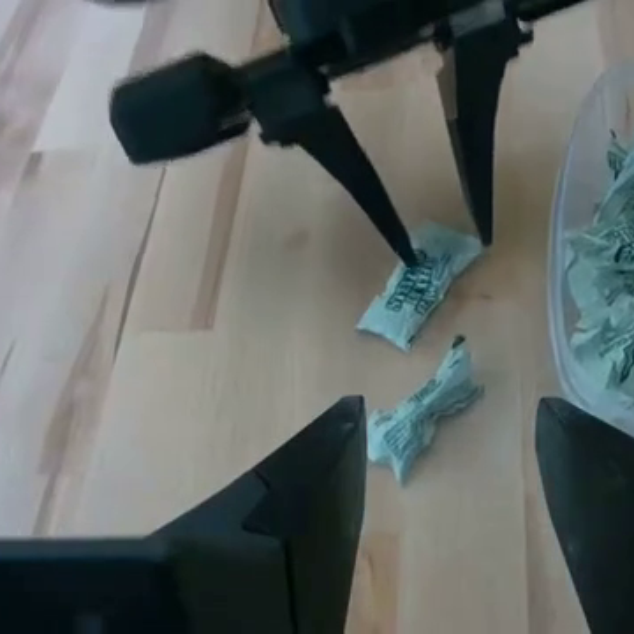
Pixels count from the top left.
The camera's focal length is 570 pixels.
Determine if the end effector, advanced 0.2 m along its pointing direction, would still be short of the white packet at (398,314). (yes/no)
No
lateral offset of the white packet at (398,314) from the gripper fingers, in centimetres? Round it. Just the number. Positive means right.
-1
